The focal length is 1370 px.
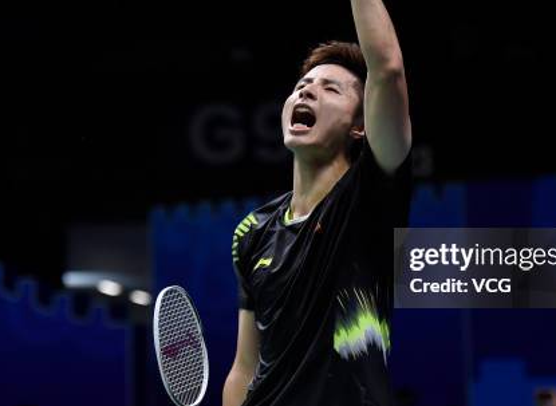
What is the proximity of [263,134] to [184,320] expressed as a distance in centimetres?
728

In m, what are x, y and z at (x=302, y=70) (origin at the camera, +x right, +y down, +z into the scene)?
(0.05, -0.28, 2.85)

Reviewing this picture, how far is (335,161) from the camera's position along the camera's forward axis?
2672 mm

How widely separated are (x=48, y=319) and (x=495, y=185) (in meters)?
3.25

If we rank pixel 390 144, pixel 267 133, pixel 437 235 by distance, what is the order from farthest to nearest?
pixel 267 133 > pixel 437 235 > pixel 390 144

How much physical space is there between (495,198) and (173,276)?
2404 millimetres

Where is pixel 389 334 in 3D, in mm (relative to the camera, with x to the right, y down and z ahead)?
(209, 246, 2568)

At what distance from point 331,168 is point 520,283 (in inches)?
243

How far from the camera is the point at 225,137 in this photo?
420 inches

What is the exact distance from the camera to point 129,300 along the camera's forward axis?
39.6ft

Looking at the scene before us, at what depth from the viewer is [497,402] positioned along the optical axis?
9.07m

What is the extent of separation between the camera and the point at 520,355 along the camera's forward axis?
29.7 ft

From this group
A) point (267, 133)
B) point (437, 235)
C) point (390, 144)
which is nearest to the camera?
point (390, 144)

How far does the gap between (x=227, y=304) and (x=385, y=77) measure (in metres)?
7.25

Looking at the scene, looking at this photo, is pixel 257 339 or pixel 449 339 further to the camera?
pixel 449 339

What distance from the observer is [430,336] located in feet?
30.6

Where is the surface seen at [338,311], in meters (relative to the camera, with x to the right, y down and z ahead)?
(0.11, 0.19, 2.45)

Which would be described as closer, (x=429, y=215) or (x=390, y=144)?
(x=390, y=144)

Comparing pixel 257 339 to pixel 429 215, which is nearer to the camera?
pixel 257 339

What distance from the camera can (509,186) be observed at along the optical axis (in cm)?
915

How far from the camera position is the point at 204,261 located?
9918mm

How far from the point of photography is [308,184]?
2661mm

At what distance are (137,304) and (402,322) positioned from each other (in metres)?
3.00
